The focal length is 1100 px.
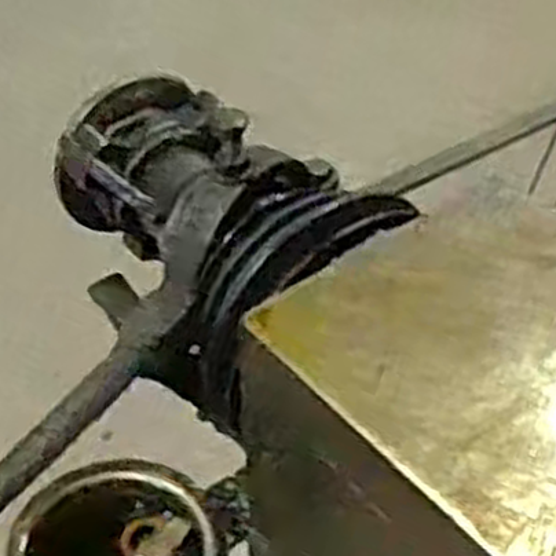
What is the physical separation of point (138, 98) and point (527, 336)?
0.949 ft

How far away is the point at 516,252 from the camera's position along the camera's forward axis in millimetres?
504

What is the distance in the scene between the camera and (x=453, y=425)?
1.443ft

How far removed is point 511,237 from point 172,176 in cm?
20.3

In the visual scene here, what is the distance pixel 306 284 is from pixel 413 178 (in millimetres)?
113

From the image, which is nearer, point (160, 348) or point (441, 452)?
point (441, 452)

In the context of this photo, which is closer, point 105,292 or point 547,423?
point 547,423

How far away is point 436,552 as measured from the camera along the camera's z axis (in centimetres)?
42.3

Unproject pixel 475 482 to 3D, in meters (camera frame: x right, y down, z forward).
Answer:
(0.074, 0.077, 0.417)

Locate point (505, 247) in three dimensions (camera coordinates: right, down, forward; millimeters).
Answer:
(102, -14, 508)

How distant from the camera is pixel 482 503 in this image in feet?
1.340

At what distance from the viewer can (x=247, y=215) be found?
579mm

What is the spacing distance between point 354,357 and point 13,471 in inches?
7.14

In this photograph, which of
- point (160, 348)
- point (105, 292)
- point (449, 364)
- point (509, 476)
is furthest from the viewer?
point (105, 292)

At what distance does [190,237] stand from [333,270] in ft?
0.337

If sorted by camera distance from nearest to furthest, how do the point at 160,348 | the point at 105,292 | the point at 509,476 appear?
the point at 509,476 < the point at 160,348 < the point at 105,292

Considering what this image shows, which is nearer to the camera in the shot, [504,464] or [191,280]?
[504,464]

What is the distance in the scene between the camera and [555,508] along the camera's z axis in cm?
40.6

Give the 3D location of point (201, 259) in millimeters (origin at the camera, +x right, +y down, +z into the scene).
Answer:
(-40, -10, 570)

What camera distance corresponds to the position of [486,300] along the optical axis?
48.9 cm

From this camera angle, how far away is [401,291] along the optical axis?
49.6 centimetres

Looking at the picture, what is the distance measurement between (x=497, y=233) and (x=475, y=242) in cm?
1.1

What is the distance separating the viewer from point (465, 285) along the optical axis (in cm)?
49.6
